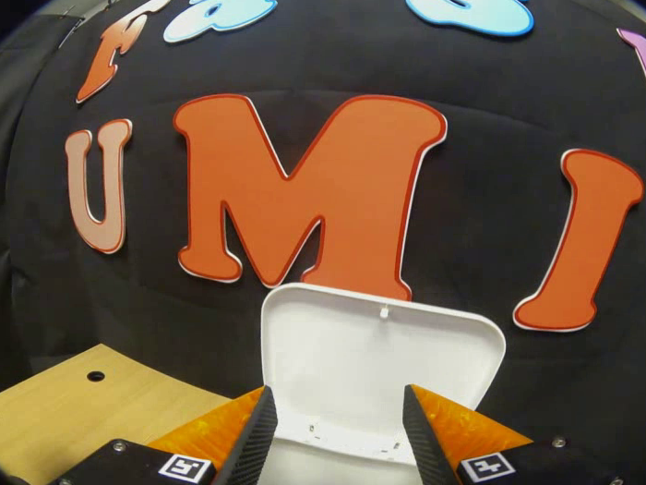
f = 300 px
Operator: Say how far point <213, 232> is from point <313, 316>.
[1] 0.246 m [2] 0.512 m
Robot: [1] 0.246 m
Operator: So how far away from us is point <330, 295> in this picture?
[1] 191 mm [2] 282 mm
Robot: [1] 191 mm
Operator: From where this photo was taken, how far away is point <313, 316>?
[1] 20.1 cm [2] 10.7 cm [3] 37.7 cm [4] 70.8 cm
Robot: [1] 20.1 cm
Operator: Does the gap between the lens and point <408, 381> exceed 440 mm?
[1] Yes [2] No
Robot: [2] No
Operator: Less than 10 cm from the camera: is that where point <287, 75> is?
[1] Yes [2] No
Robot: [2] No
